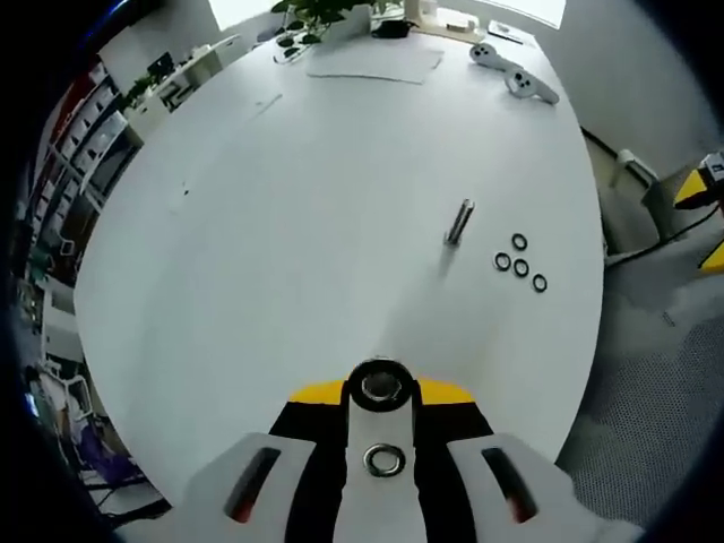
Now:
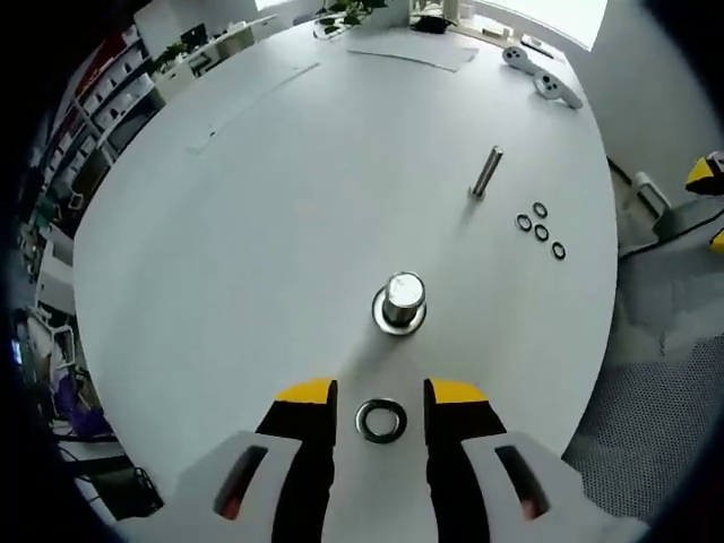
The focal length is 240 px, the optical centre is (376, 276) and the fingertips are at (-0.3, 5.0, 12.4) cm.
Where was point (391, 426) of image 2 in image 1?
[393, 465]
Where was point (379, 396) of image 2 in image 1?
[381, 441]
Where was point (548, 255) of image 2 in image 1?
[529, 290]
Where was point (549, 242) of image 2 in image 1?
[529, 276]
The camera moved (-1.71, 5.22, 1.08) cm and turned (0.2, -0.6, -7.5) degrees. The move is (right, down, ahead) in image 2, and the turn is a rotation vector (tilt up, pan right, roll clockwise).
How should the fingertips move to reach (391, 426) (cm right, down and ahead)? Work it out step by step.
Match in image 1: (393, 465)
Lens distortion: too large to triangulate
Depth by eye ~ 14.7 cm
Right of the camera ~ 1.0 cm
Down from the camera ~ 10.7 cm
From the fingertips = (right, down, depth) - fingertips = (1.0, 10.7, 14.7) - (-0.3, 5.0, 12.4) = (1.3, 5.7, 2.3) cm
Would the fingertips close on that exact spot? no
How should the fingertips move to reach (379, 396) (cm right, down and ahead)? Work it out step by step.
Match in image 1: (381, 441)
Lens distortion: too large to triangulate
Depth by eye ~ 15.4 cm
Right of the camera ~ 0.2 cm
Down from the camera ~ 8.5 cm
From the fingertips = (right, down, depth) - fingertips = (0.2, 8.5, 15.4) - (-0.3, 5.0, 12.4) = (0.5, 3.5, 3.0) cm
Would the fingertips close on that exact spot? no
